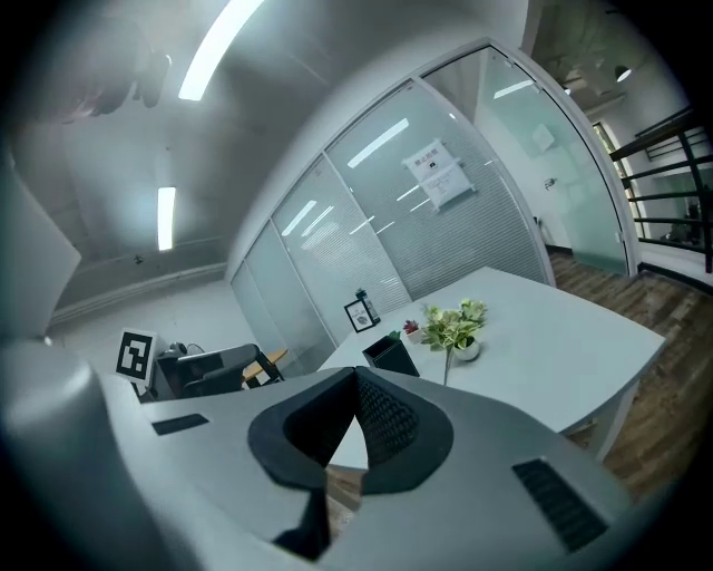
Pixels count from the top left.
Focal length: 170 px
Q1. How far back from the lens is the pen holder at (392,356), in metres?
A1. 0.385 m

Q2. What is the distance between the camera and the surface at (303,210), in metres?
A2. 1.769 m

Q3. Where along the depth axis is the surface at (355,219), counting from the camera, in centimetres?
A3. 148.4 cm

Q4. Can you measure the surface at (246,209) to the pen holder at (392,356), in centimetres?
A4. 309.4 cm

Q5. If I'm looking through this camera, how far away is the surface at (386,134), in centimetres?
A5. 114.0 cm

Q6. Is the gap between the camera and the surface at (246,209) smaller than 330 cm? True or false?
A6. True

